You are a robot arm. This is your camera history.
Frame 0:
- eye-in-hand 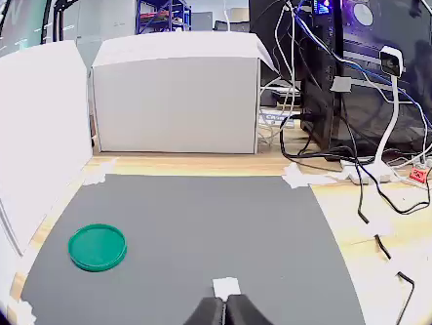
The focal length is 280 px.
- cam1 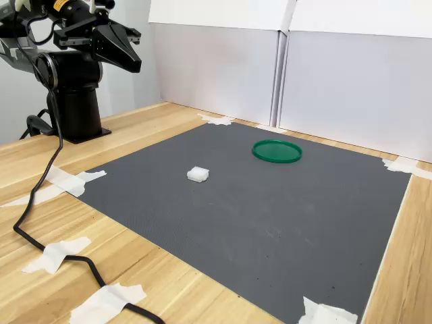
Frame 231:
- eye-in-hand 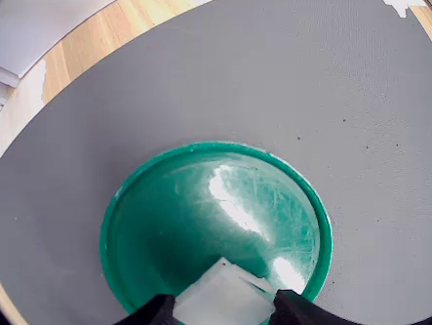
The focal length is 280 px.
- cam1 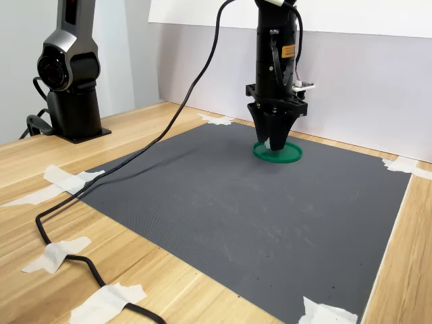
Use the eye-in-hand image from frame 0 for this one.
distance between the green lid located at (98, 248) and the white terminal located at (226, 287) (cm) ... 16.5
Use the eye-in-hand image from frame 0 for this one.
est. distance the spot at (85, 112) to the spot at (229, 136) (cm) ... 30.2
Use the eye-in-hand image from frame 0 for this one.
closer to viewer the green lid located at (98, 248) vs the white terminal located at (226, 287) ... white terminal
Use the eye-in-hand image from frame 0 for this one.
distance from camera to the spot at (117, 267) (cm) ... 27.1
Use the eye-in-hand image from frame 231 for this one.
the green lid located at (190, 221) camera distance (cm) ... 9.4
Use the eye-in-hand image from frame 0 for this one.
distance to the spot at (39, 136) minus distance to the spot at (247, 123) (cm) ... -18.3
